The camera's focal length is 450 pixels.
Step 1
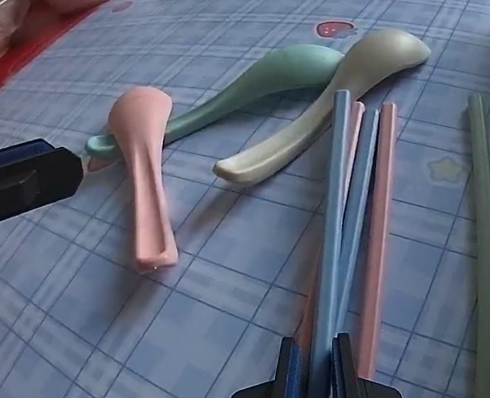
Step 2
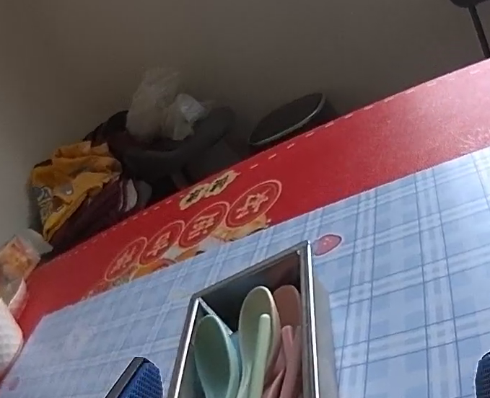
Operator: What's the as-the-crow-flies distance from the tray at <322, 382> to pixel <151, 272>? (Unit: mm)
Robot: 346 mm
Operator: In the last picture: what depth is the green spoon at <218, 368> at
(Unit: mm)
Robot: 248 mm
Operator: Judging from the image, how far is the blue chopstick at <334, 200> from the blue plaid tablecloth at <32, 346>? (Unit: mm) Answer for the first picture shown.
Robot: 137 mm
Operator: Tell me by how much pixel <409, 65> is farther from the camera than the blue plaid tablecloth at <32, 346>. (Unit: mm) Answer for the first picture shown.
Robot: 49 mm
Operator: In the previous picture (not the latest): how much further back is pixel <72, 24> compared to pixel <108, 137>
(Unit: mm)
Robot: 229 mm
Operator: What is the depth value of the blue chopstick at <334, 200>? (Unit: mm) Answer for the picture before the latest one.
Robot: 158 mm
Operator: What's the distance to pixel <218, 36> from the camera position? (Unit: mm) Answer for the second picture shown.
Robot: 1266 mm
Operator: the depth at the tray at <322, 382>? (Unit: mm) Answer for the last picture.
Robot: 195 mm
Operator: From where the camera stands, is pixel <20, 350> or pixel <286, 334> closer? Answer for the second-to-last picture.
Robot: pixel <286, 334>
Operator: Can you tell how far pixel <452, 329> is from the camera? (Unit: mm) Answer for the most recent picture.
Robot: 207 mm
